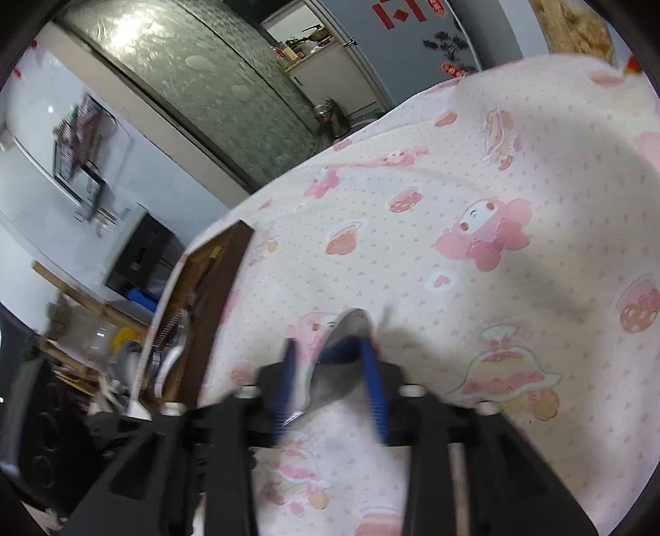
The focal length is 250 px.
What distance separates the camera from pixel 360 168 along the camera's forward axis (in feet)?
0.786

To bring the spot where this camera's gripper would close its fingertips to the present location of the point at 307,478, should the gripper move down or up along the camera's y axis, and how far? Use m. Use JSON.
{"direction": "down", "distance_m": 0.084}

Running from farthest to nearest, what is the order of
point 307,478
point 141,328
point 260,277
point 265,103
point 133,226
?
point 265,103 → point 141,328 → point 133,226 → point 260,277 → point 307,478

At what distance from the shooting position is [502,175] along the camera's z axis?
14.0cm

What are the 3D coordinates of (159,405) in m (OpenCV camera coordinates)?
(-0.226, 0.169, 0.249)

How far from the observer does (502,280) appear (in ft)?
0.376

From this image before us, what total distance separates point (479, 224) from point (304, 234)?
0.547ft

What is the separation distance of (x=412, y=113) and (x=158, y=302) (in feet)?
4.081

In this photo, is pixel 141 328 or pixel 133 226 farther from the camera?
pixel 141 328

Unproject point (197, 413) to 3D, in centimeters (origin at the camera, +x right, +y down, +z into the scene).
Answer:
(-4.4, 4.6, 6.8)

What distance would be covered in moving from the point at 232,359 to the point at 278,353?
0.065m

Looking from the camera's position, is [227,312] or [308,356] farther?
[227,312]

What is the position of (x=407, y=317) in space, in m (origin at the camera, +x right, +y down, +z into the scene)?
(0.045, 0.023, 0.141)

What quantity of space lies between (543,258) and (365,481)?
0.151 metres

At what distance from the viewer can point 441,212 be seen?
163 millimetres

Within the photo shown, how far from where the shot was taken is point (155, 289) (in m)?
1.129

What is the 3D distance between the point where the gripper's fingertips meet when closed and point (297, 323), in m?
0.068

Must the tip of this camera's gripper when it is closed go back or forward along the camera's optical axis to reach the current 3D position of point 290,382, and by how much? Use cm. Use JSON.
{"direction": "back", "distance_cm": 3.7}

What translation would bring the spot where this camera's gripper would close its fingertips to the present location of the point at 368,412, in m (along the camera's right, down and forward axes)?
(0.020, 0.037, -0.006)

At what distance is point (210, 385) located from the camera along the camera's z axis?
22.1 cm

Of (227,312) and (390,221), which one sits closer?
(390,221)

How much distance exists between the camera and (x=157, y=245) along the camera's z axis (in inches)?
38.90

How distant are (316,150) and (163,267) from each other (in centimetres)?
128.6

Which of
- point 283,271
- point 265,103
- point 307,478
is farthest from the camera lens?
point 265,103

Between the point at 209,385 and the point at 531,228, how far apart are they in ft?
0.978

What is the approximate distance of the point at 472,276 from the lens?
0.128m

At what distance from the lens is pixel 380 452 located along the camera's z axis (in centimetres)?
10.6
